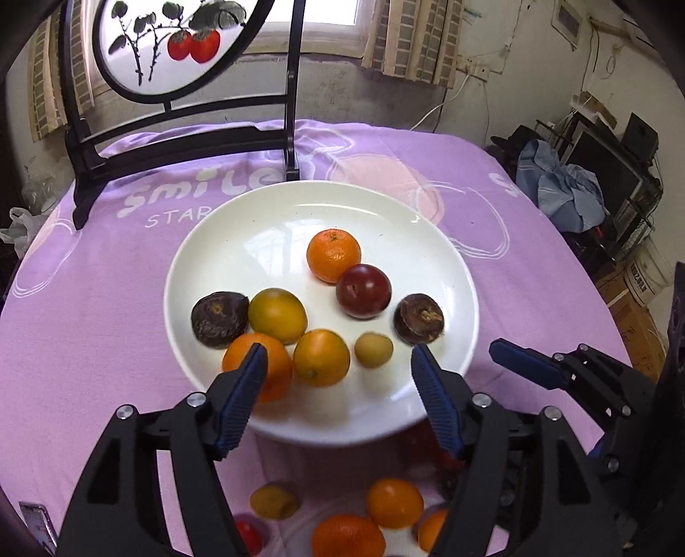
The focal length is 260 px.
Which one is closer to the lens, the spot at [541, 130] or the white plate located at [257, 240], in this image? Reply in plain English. The white plate located at [257, 240] is closer.
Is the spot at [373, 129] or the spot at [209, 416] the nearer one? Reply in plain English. That's the spot at [209, 416].
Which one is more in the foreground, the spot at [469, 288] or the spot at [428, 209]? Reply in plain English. The spot at [469, 288] sits closer.
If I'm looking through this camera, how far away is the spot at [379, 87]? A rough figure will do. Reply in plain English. It's about 79 cm away.
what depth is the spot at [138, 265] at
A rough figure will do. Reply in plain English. The depth is 21 cm.
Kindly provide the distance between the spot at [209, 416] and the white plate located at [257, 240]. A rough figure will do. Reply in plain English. They're about 20 cm apart.
